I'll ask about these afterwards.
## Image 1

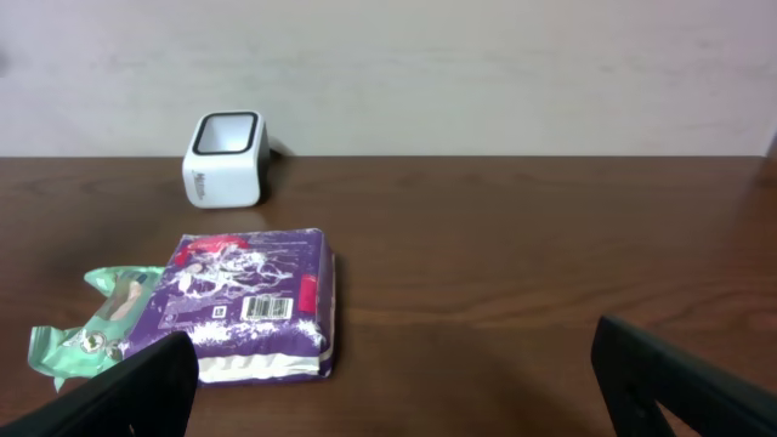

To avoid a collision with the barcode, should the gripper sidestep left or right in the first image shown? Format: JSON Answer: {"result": "right"}
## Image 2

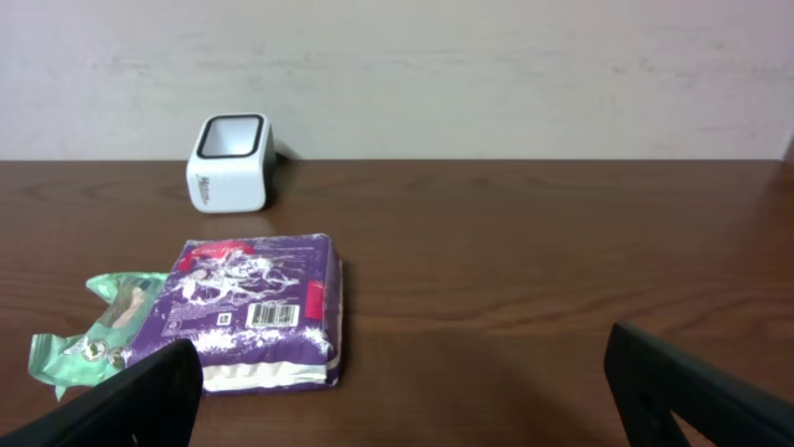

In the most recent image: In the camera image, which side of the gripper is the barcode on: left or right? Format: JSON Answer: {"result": "left"}
